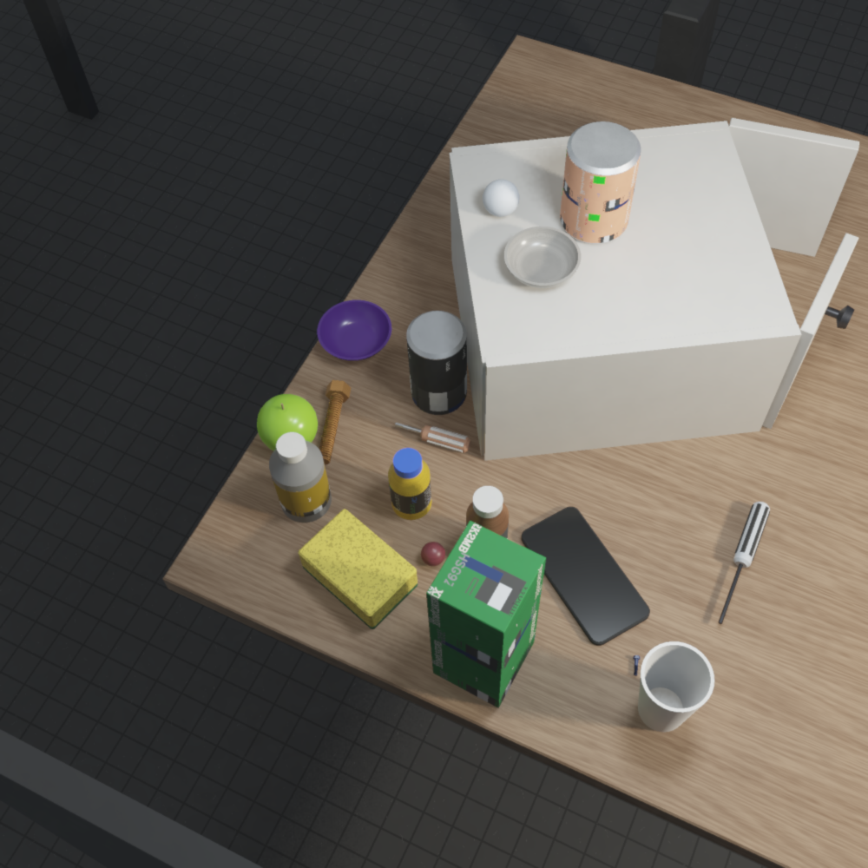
1. Give the depth of the bottle at (410, 484) relative to the camera.
115.4 cm.
2. What is the depth value of the sponge at (358, 568)?
114.2 cm.
3. How far away from the viewer does the bowl at (542, 257) sit?
115.9 cm.
